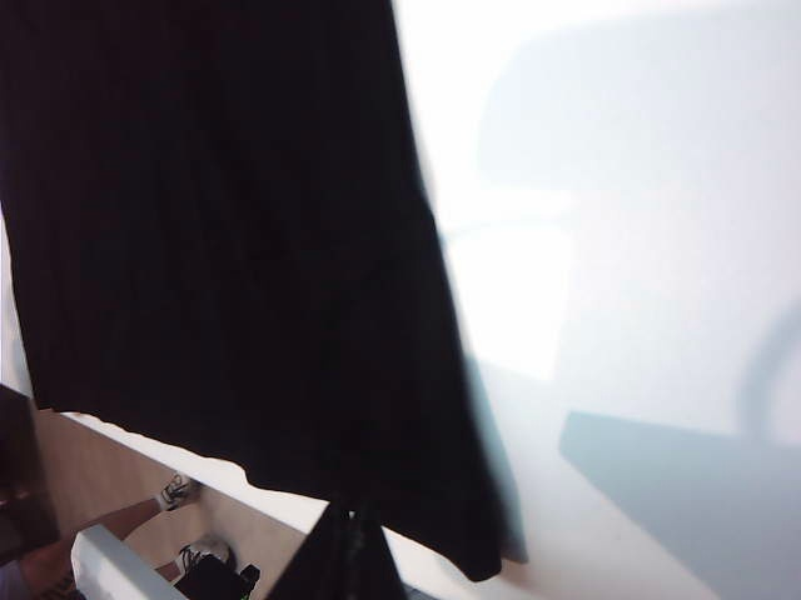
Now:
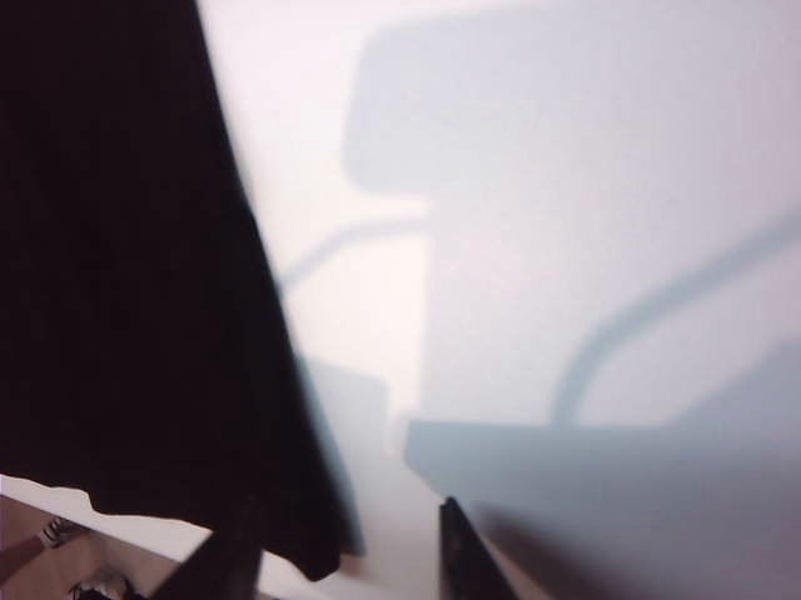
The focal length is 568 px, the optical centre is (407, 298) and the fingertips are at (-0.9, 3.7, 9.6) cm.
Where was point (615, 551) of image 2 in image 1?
out of view
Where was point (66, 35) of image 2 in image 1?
[253, 37]
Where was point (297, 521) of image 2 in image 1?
[459, 518]
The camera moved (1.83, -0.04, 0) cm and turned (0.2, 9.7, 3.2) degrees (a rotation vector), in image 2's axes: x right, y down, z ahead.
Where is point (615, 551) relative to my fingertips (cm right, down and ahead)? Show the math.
In image 1: out of view, so can't triangulate
Depth: about 9.8 cm
Right of the camera = (x - centre x) * depth / focal length = (615 - 407) * 9.8 / 568 = 3.6 cm
Down from the camera = (y - centre y) * depth / focal length = (551 - 298) * 9.8 / 568 = 4.4 cm
Offset = (right, down, depth) - fingertips = (3.6, 4.4, 9.8) - (-0.9, 3.7, 9.6) = (4.5, 0.7, 0.2) cm
Is that point where the fingertips would close? maybe
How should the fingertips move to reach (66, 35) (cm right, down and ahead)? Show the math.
In image 1: (253, 37)
Lens distortion: small
With the camera's turn undone = (253, 37) rotated by (-0.2, -9.7, -3.2) degrees = (128, 35)
Parallax in x = 128 - 66 = 62 px
Pixels from centre = 128 - 407 = -279 px
Depth = (focal length * move right - pixels from centre * move ahead) / parallax = (568 * 1.83 - (-279) * 0) / 62 = (1039.44 - 0) / 62 = 1039.44 / 62 = 16.8 cm
Right of the camera = (x - centre x) * depth / focal length = (66 - 407) * 16.8 / 568 = -10.1 cm
Down from the camera = (y - centre y) * depth / focal length = (35 - 298) * 16.8 / 568 = -7.8 cm
Offset = (right, down, depth) - fingertips = (-10.1, -7.8, 16.8) - (-0.9, 3.7, 9.6) = (-9.2, -11.5, 7.2) cm
Is that point where the fingertips would close? no
